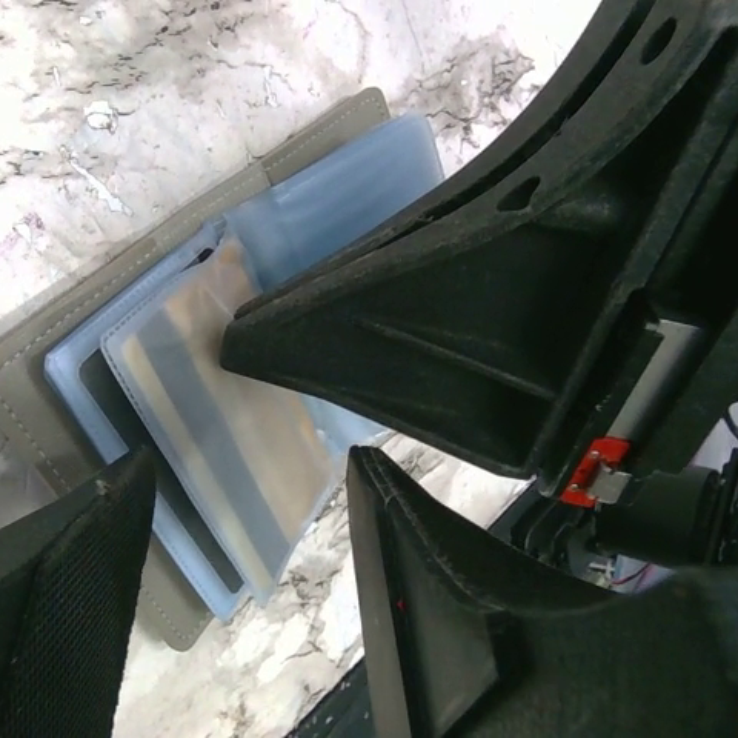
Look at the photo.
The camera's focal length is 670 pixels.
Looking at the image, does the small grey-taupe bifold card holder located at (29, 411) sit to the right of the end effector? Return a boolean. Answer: False
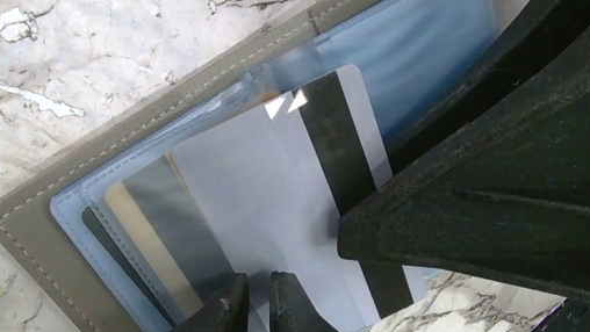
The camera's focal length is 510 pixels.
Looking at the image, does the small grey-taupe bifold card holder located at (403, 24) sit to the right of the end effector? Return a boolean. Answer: True
